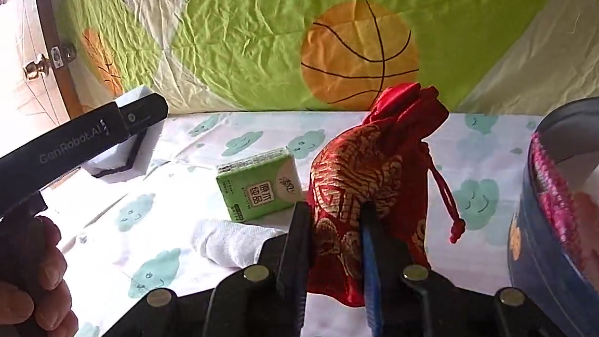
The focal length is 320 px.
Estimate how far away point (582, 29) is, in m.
0.266
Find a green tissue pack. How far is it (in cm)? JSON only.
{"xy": [260, 184], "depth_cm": 25.8}
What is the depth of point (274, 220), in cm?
26.6
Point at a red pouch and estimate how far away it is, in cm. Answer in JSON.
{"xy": [378, 161], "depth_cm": 12.7}
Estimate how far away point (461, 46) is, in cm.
32.6
